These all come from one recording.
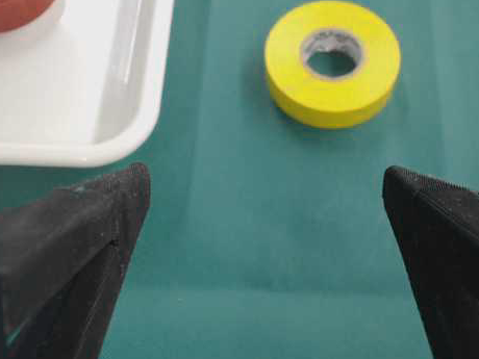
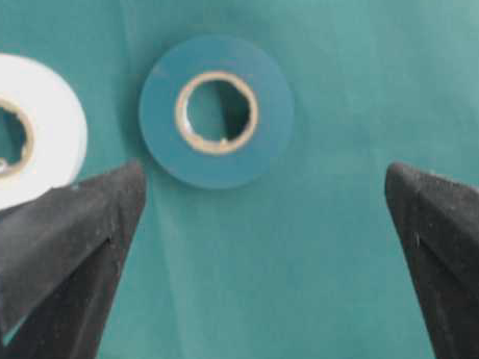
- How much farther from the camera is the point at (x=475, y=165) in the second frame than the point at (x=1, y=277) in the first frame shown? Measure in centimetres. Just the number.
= 23.7
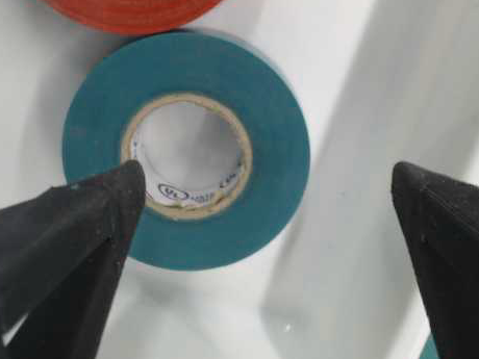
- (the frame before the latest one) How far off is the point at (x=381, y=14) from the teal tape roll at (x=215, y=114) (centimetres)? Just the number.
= 9.4
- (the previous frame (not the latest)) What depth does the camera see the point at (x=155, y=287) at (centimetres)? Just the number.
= 33.8
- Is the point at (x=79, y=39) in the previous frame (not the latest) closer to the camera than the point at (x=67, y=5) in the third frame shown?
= no
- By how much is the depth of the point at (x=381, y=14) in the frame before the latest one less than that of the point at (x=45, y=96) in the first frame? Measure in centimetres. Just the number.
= 5.5
